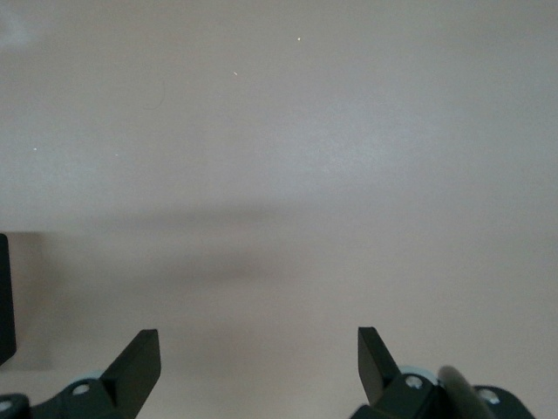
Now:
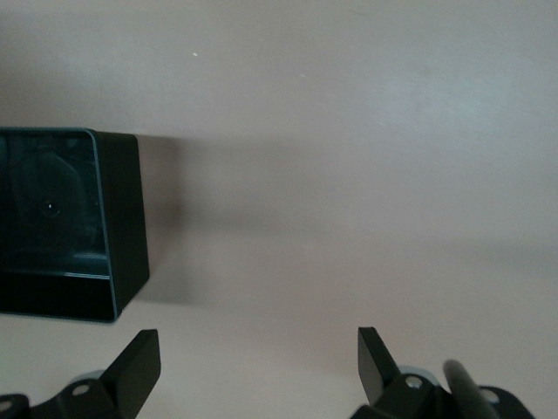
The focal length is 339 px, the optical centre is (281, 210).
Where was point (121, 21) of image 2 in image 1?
out of view
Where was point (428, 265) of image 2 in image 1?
[235, 281]
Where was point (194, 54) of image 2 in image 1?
[34, 148]
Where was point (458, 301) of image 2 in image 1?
[264, 306]
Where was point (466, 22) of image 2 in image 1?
[216, 106]
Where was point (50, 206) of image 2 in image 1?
out of view
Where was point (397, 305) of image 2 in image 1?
[220, 317]
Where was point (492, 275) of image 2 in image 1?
[282, 280]
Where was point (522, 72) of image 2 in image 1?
[261, 134]
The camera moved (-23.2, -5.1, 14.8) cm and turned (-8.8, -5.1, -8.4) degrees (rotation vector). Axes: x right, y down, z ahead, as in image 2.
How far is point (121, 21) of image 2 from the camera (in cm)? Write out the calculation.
Match in image 1: out of view, so can't triangulate
Depth ≈ 42.8 cm
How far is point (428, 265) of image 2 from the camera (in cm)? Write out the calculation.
Match in image 1: (235, 281)
Lens distortion: small
Corrected for the turn = (235, 281) rotated by (8.8, 5.1, 8.4) degrees = (260, 223)
Shift in x = 260 - 428 = -168 px
Pixels from centre = 260 - 281 = -21 px
Depth = (focal length * move right - pixels from centre * move ahead) / shift = (339 * (-23.2) - (-21) * 14.8) / (-168) = (-7864.8 - (-310.8)) / (-168) = -7554 / (-168) = 45.0 cm
